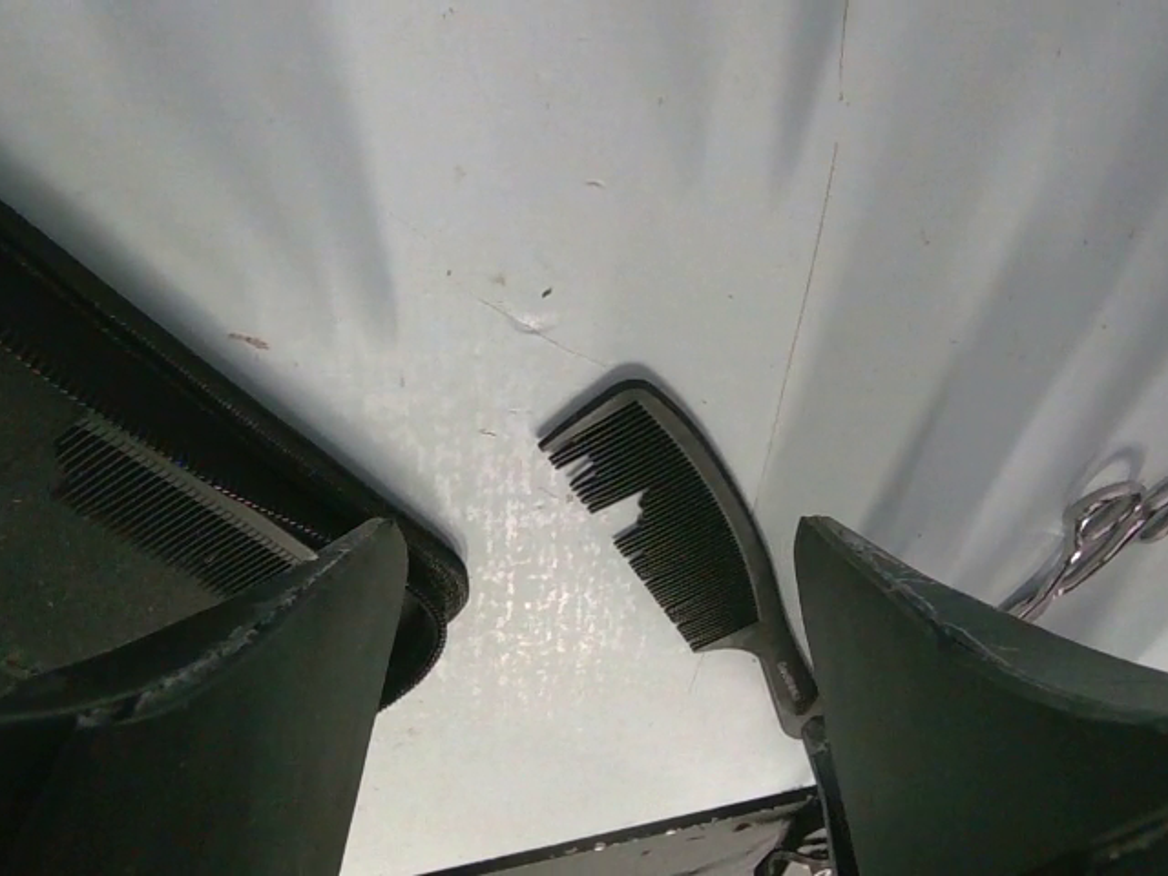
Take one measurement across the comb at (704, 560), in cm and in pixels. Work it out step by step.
Actual span: about 3.7 cm
Edge pixels: (656, 598), (753, 524)
Apparent span = sqrt((753 - 656)^2 + (598 - 524)^2) = 122 px
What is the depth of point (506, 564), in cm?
20.9
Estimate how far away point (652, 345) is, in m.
0.178
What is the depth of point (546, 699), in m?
0.255
